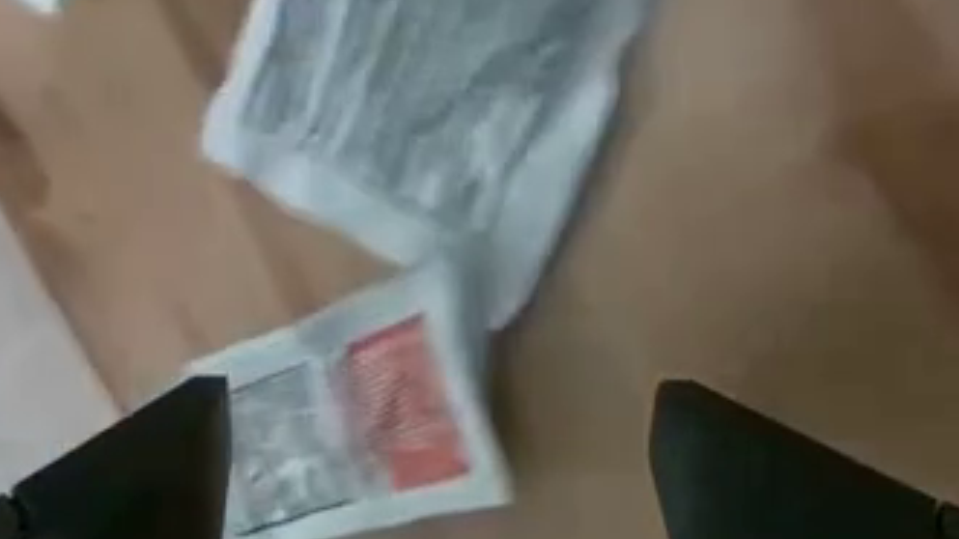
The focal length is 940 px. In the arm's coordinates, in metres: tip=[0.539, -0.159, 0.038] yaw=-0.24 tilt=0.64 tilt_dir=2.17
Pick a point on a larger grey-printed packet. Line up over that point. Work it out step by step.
Larger grey-printed packet: pixel (436, 50)
Where the gripper would land: (504, 428)
Offset right in the image ≈ -0.007 m
Offset up in the image ≈ 0.050 m
Image right, in the arm's axes = (cos(yaw), sin(yaw)) = (cos(-0.24), sin(-0.24)) = (0.971, -0.238)
Image up, in the arm's axes = (-sin(yaw), cos(yaw)) = (0.238, 0.971)
Move = offset right × image right + offset up × image up = -0.007 × (0.971, -0.238) + 0.050 × (0.238, 0.971) = (0.005, 0.050) m
Goal = tip + move = (0.539, -0.159) + (0.005, 0.050) = (0.544, -0.109) m
Length of the move = √(0.005² + 0.050²) = 0.050 m
Lined up to begin with (within 0.02 m)? 0.050 ≥ 0.02, so no
